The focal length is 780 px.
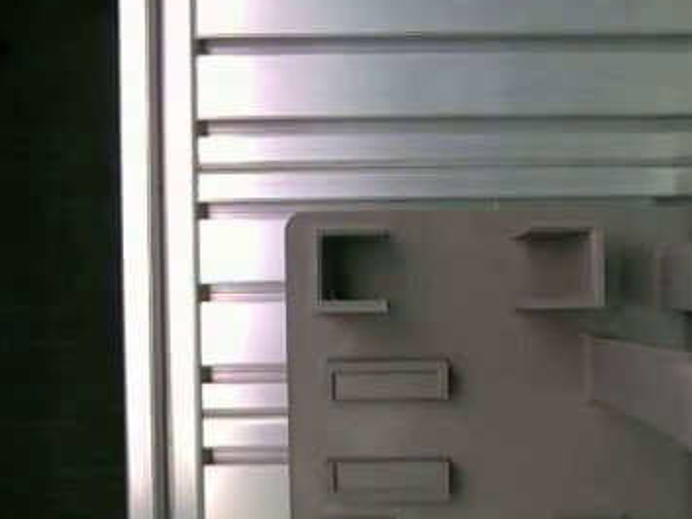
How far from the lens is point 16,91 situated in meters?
1.255

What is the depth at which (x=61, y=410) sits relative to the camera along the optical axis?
122.7 cm

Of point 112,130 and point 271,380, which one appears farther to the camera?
point 112,130

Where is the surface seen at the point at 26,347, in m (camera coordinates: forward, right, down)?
(1.235, -0.505, 0.140)

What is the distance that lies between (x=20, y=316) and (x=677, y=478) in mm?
1105

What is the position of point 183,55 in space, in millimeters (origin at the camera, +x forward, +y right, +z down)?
(385, -79, -98)

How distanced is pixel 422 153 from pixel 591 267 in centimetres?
10.1

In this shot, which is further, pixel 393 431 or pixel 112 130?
pixel 112 130

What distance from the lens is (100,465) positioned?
122.0 centimetres

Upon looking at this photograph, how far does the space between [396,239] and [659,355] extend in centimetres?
14.3

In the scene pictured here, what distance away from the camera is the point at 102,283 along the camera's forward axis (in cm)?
123.7

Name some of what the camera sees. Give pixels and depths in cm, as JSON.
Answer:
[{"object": "slatted metal table", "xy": [532, 77], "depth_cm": 38.1}, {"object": "grey-purple moulded plate", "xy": [493, 410], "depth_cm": 36.6}]

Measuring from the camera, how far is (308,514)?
0.365m

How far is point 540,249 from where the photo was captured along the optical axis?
0.369 meters

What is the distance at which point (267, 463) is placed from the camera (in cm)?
37.6

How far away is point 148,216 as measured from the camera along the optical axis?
0.381m

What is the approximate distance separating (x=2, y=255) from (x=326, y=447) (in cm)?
103.3
